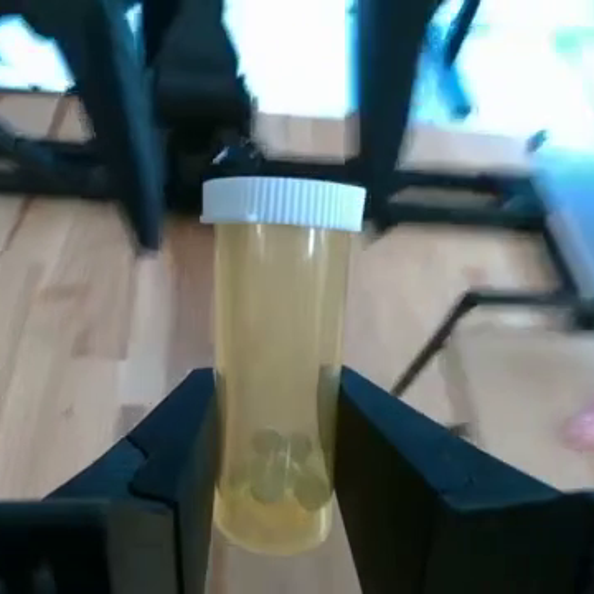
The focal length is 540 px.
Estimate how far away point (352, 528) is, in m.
0.085
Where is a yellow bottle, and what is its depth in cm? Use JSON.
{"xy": [287, 221], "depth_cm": 8.6}
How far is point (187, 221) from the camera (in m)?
0.536
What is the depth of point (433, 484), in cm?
6.1
